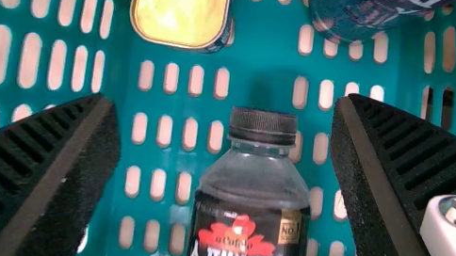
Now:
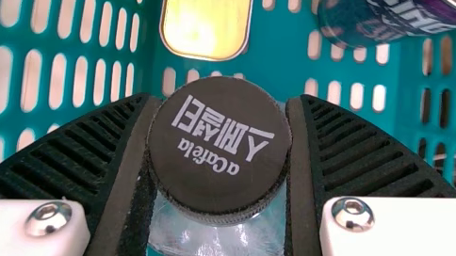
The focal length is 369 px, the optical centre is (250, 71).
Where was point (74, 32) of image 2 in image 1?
[24, 3]
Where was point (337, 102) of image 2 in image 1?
[330, 103]
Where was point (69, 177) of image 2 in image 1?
on the gripper
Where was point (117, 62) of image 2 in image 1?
[82, 46]
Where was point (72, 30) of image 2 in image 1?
[20, 0]
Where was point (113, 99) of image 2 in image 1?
[75, 88]
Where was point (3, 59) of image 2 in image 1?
out of view
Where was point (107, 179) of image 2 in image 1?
on the gripper
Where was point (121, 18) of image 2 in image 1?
out of view
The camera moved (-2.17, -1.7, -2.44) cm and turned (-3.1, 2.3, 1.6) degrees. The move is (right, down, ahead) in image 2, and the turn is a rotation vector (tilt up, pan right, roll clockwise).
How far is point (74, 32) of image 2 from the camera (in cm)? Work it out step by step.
Match in image 1: (24, 3)
Lens distortion: small
Corrected for the turn = (24, 3) rotated by (3.1, -2.3, -1.6) degrees = (-2, -13)
Parallax in x = -2 - 74 = -76 px
Pixels from centre = -2 - 250 = -252 px
Depth = (focal length · move right - pixels from centre · move ahead) / parallax = (369 · (-2.17) - (-252) · (-2.44)) / (-76) = (-800.73 - 614.88) / (-76) = -1415.61 / (-76) = 18.6 cm
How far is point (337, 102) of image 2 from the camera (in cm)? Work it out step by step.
Match in image 1: (330, 103)
Lens distortion: small
Corrected for the turn = (330, 103) rotated by (3.1, -2.3, -1.6) degrees = (315, 81)
Parallax in x = 315 - 337 = -22 px
Pixels from centre = 315 - 250 = 65 px
Depth = (focal length · move right - pixels from centre · move ahead) / parallax = (369 · (-2.17) - 65 · (-2.44)) / (-22) = (-800.73 - (-158.6)) / (-22) = -642.13 / (-22) = 29.2 cm
